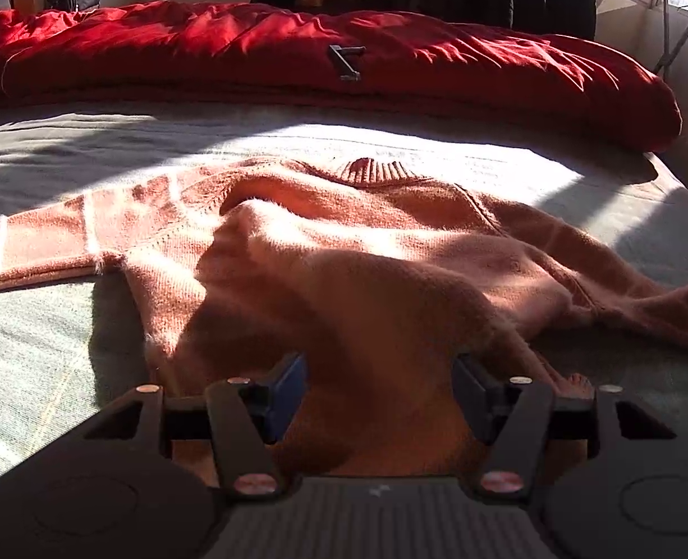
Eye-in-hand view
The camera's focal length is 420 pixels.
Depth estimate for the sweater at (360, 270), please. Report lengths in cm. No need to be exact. 21
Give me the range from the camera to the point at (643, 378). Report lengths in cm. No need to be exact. 28
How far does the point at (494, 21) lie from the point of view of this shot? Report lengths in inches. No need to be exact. 46
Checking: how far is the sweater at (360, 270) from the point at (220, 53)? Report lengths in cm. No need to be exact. 66
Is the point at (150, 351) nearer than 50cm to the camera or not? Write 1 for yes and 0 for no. 1
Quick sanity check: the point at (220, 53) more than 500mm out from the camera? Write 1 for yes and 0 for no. 1
